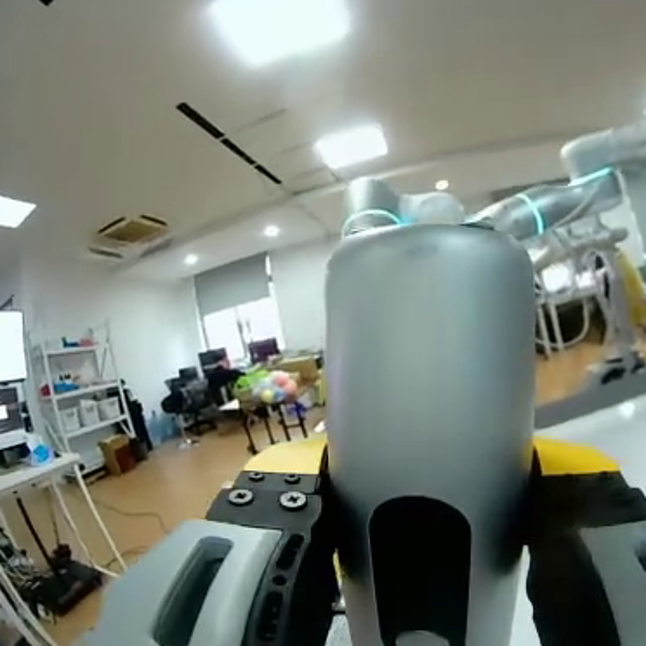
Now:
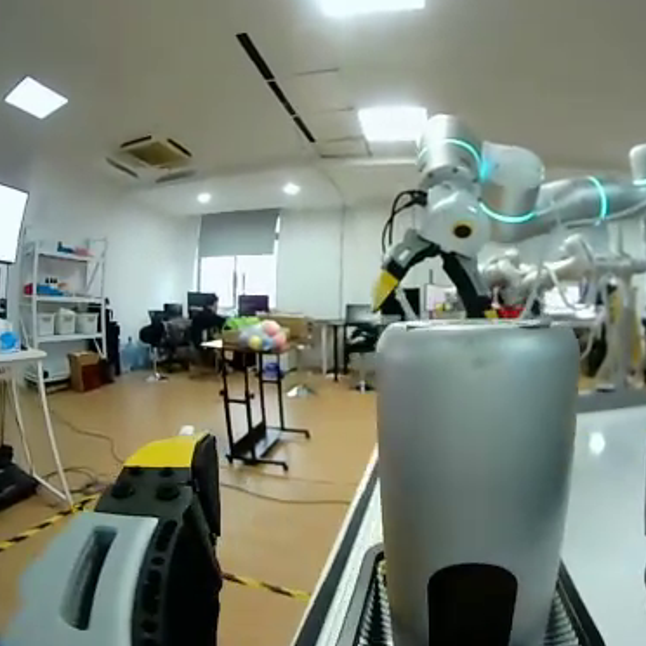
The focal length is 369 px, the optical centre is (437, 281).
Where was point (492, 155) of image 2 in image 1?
[411, 209]
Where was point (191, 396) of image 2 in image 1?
[224, 454]
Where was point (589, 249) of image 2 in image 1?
[562, 234]
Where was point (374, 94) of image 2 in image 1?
[326, 124]
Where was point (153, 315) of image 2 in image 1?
[170, 383]
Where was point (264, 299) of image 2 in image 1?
[273, 342]
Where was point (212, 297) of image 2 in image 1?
[222, 352]
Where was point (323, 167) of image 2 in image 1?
[298, 203]
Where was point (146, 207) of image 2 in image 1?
[137, 282]
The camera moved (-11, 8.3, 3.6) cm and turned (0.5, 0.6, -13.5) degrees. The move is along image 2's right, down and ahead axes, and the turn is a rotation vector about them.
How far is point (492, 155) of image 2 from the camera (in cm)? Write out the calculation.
Match in image 1: (411, 209)
Lens distortion: too large to triangulate
Depth ≈ 56.5 cm
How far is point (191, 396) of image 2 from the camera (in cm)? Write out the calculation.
Match in image 1: (224, 454)
Lens distortion: too large to triangulate
Depth ≈ 304.8 cm
